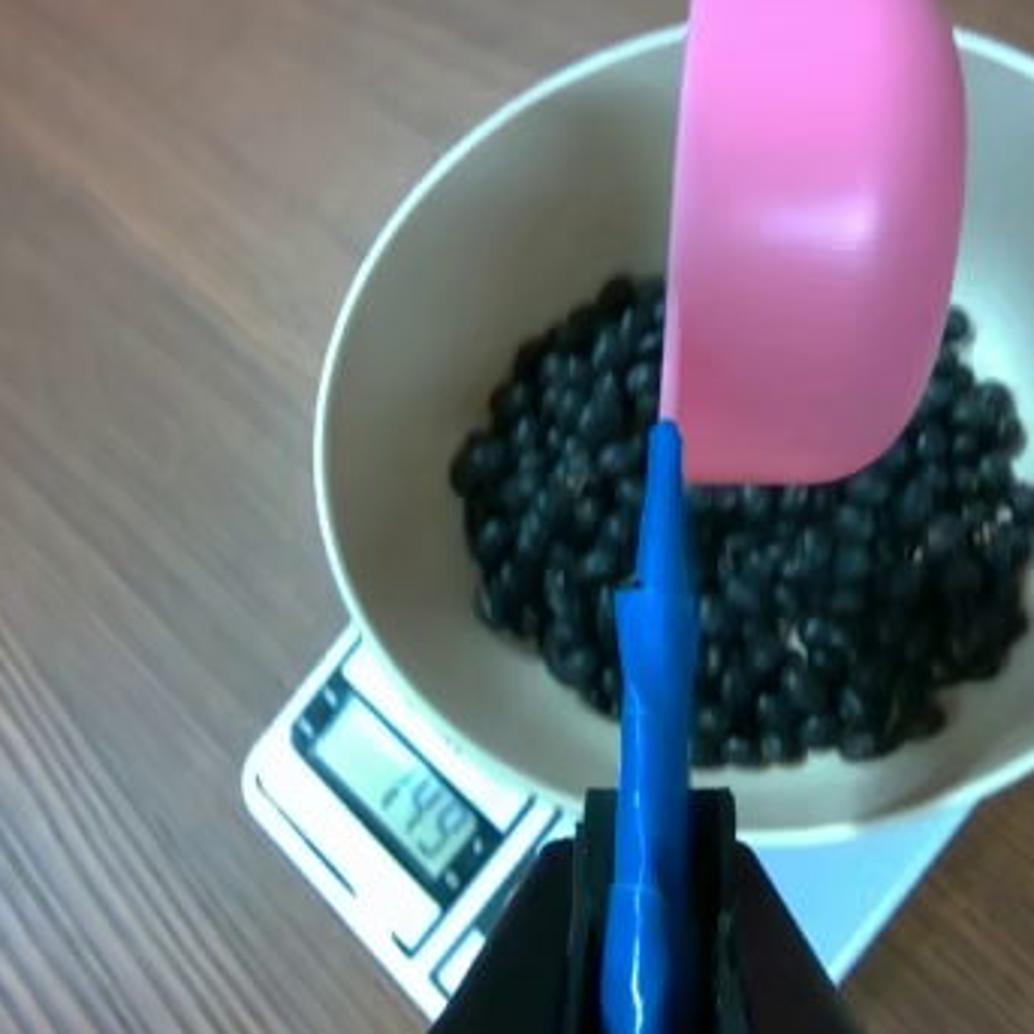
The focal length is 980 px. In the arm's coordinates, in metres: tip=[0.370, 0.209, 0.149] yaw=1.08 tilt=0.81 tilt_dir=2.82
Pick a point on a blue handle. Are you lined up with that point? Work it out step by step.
Blue handle: at (646, 939)
Spot straight below the gripper: (651, 890)
Error right in the image ≈ 0.004 m
Error up in the image ≈ -0.003 m
Image right, in the arm's axes = (cos(yaw), sin(yaw)) = (cos(1.08), sin(1.08)) = (0.471, 0.882)
Image up, in the arm's axes = (-sin(yaw), cos(yaw)) = (-0.882, 0.471)
Move = error right × image right + error up × image up = 0.004 × (0.471, 0.882) + (-0.003) × (-0.882, 0.471) = (0.005, 0.002) m
Goal = tip + move = (0.370, 0.209) + (0.005, 0.002) = (0.375, 0.211) m
Length of the move = √(0.005² + 0.002²) = 0.005 m
Lined up (within 0.02 m)? 0.005 < 0.02, so yes
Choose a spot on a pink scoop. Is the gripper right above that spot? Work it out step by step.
Pink scoop: at (821, 128)
Spot straight below the gripper: (651, 890)
Error right in the image ≈ 0.021 m
Error up in the image ≈ 0.077 m
Image right, in the arm's axes = (cos(yaw), sin(yaw)) = (cos(1.08), sin(1.08)) = (0.471, 0.882)
Image up, in the arm's axes = (-sin(yaw), cos(yaw)) = (-0.882, 0.471)
Move = error right × image right + error up × image up = 0.021 × (0.471, 0.882) + 0.077 × (-0.882, 0.471) = (-0.058, 0.055) m
Goal = tip + move = (0.370, 0.209) + (-0.058, 0.055) = (0.312, 0.264) m
Length of the move = √((-0.058)² + 0.055²) = 0.080 m
Lined up (within 0.02 m)? 0.080 ≥ 0.02, so no
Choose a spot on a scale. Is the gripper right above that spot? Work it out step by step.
Scale: at (405, 833)
Spot straight below the gripper: (651, 890)
Error right in the image ≈ -0.089 m
Error up in the image ≈ 0.016 m
Image right, in the arm's axes = (cos(yaw), sin(yaw)) = (cos(1.08), sin(1.08)) = (0.471, 0.882)
Image up, in the arm's axes = (-sin(yaw), cos(yaw)) = (-0.882, 0.471)
Move = error right × image right + error up × image up = -0.089 × (0.471, 0.882) + 0.016 × (-0.882, 0.471) = (-0.056, -0.071) m
Goal = tip + move = (0.370, 0.209) + (-0.056, -0.071) = (0.314, 0.138) m
Length of the move = √((-0.056)² + (-0.071)²) = 0.090 m
Lined up (within 0.02 m)? 0.090 ≥ 0.02, so no
